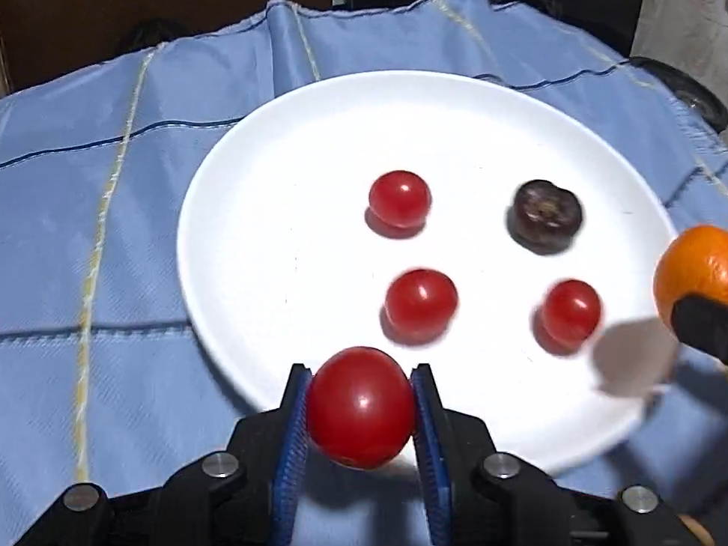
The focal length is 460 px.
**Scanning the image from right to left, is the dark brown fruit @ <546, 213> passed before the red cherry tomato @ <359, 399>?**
yes

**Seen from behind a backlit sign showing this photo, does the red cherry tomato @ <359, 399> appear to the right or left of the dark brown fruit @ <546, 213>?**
right

